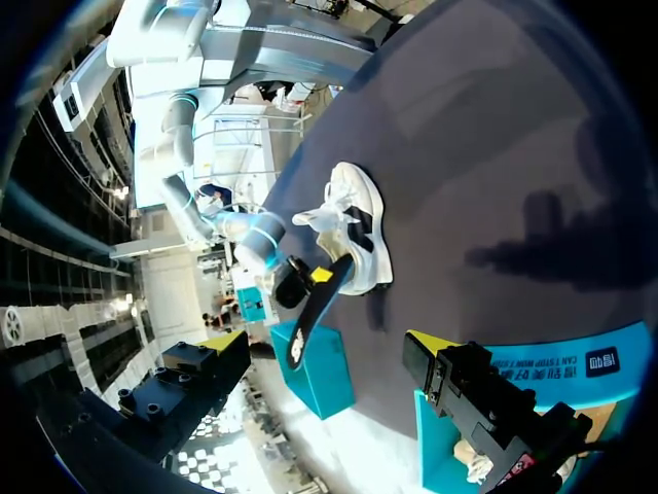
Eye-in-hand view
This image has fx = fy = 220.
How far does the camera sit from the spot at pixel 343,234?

Roughly 41 cm

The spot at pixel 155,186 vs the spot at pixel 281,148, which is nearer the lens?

The spot at pixel 155,186

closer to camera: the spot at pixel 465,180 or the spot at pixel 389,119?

The spot at pixel 465,180

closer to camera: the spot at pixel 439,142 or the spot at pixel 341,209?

The spot at pixel 439,142

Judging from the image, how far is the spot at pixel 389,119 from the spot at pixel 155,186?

Roughly 68 cm

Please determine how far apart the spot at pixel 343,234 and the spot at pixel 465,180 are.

Roughly 24 cm

